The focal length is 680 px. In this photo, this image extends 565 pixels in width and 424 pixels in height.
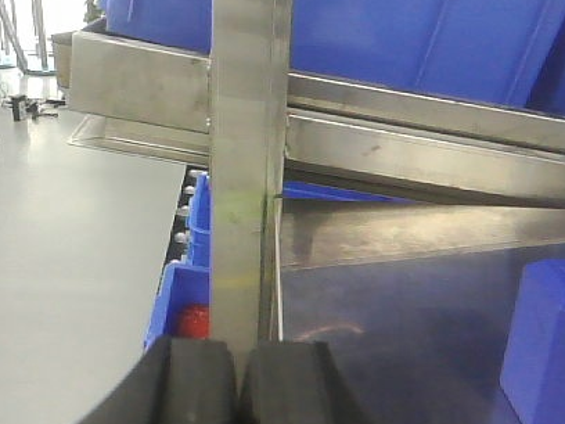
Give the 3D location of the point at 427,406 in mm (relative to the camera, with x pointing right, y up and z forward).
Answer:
(66, -90, 325)

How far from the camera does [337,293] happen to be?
426 millimetres

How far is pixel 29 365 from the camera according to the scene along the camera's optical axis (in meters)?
1.50

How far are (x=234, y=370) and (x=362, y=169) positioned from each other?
492 mm

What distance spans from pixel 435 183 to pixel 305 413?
527mm

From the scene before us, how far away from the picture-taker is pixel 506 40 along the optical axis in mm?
688

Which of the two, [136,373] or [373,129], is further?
[373,129]

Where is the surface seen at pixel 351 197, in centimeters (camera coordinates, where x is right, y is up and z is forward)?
(6.0, 1.3, 61.5)

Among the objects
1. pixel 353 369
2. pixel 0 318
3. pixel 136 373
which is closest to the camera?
pixel 136 373

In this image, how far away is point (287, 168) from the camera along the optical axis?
596 millimetres

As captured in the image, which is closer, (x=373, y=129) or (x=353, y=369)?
(x=353, y=369)

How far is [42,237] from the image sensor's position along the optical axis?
6.914 ft

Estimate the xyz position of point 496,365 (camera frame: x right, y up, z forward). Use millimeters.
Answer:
(109, -79, 366)

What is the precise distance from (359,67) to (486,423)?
421 millimetres

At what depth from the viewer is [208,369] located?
0.10 metres

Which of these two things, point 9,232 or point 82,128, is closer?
point 82,128

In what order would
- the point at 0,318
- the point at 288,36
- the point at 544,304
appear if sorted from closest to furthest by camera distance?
the point at 544,304
the point at 288,36
the point at 0,318

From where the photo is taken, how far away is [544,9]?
68.1 centimetres

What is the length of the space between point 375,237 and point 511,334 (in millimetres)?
185

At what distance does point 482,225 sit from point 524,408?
25.2 cm

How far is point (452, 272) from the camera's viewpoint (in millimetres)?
471

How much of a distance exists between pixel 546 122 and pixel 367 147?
0.17m

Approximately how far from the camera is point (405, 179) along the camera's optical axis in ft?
1.96
